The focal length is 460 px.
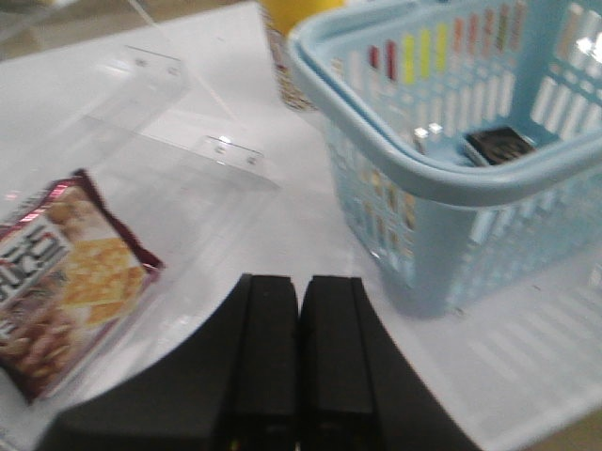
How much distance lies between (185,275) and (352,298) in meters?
0.371

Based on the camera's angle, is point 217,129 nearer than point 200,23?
Yes

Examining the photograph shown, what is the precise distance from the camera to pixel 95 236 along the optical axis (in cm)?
37.5

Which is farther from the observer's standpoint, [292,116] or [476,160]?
[292,116]

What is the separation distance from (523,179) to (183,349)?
0.225 m

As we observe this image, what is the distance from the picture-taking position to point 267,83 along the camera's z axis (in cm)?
68.8

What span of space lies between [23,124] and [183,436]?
0.719 meters

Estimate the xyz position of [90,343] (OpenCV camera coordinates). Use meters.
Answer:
(-0.173, 0.114, 0.380)

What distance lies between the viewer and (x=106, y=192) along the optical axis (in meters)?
0.542

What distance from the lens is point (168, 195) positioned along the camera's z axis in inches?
20.93

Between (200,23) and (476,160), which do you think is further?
(200,23)

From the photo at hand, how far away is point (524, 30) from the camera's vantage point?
47.6cm

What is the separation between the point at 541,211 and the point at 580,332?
12.3 cm

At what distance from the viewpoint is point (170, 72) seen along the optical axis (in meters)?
0.485

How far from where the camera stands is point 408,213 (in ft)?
1.052

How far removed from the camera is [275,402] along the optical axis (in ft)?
0.237

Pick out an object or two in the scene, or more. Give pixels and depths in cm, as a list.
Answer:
- basket [405,175]: 26.0 cm
- dark red snack packet [60,277]: 35.4 cm

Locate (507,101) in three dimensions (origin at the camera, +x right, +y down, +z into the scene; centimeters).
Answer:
(23.5, -11.7, 53.0)
